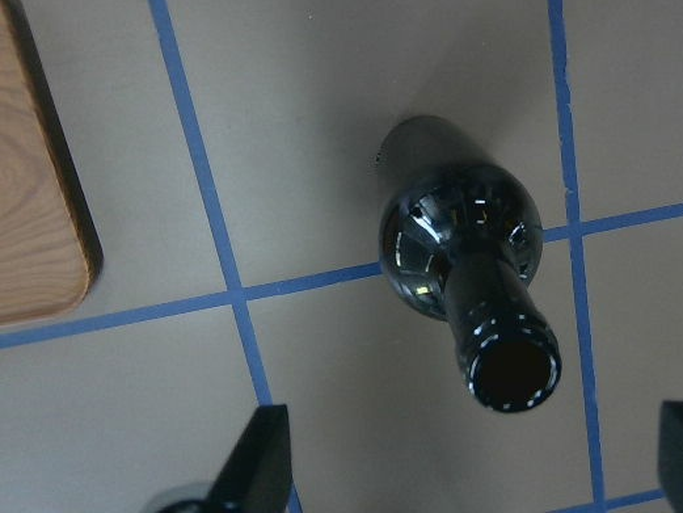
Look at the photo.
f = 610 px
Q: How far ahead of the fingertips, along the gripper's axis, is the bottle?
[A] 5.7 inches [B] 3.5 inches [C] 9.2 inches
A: B
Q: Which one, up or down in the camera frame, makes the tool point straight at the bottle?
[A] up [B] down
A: A
